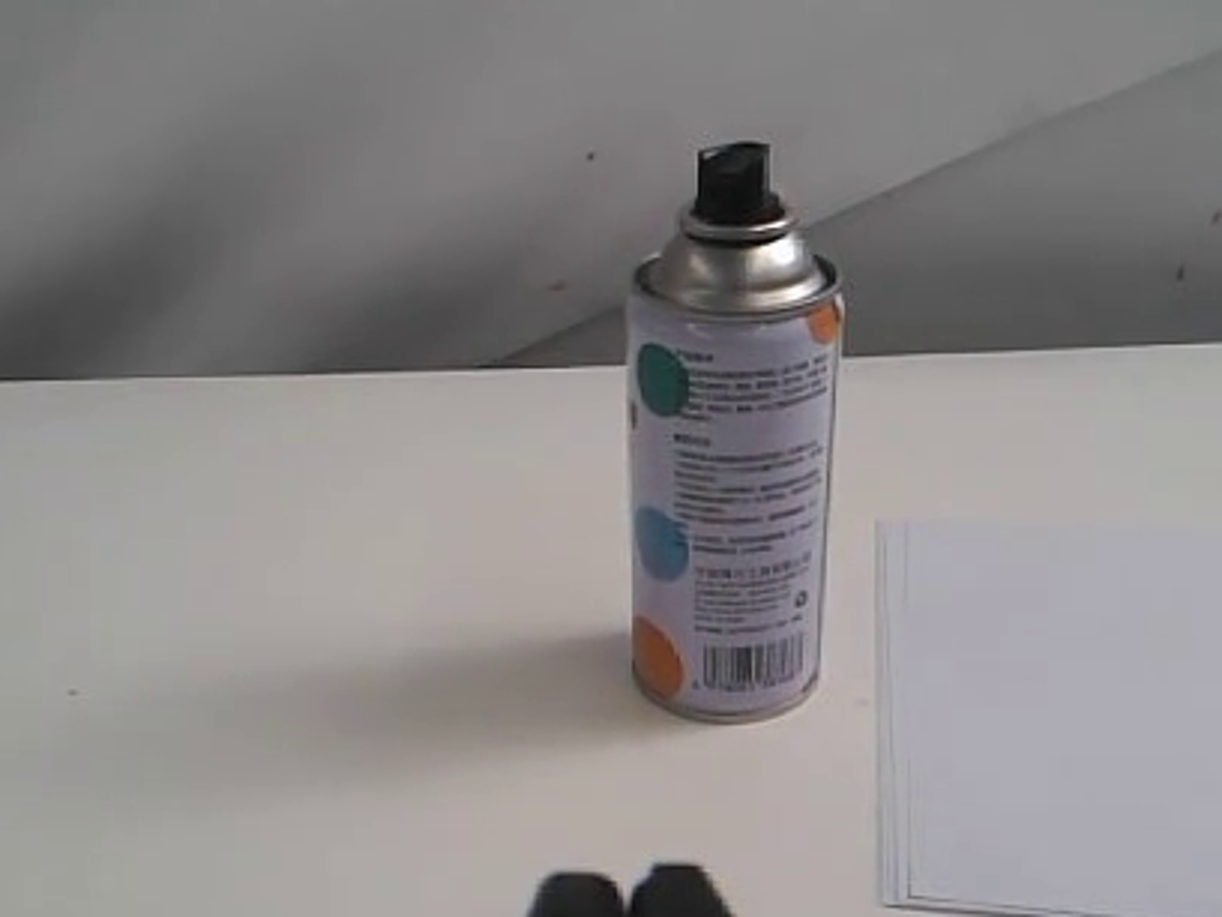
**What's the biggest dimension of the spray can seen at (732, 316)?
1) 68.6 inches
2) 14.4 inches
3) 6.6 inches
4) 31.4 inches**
3)

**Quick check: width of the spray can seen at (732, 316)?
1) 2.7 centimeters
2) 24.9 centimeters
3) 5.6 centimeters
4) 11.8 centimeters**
3)

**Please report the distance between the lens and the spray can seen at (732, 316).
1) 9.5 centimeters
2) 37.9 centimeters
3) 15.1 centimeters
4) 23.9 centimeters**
2)

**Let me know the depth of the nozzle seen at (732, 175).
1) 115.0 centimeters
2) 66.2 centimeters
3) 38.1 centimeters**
3)

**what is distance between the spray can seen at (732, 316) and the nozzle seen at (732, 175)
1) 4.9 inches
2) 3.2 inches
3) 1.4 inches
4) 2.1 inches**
3)

